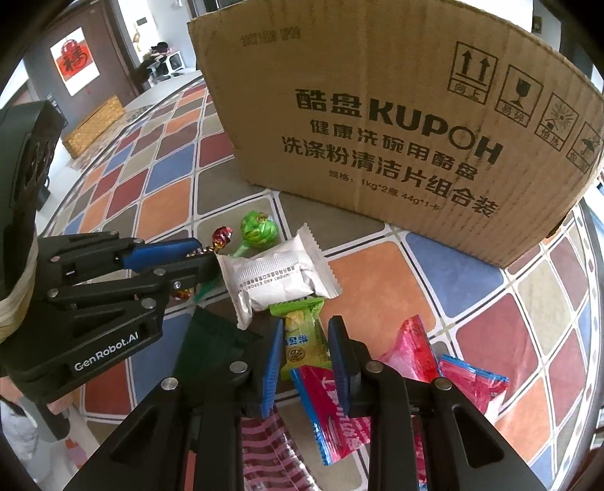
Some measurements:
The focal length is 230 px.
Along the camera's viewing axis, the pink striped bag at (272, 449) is 91 mm out.
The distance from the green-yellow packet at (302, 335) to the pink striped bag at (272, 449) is 67 mm.
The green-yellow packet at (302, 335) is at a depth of 114 mm.
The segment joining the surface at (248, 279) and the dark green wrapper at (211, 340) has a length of 47 mm.
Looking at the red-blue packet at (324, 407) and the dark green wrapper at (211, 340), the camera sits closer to the red-blue packet.
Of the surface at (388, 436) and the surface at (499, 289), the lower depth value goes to the surface at (388, 436).
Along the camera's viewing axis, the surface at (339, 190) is 152 mm out.
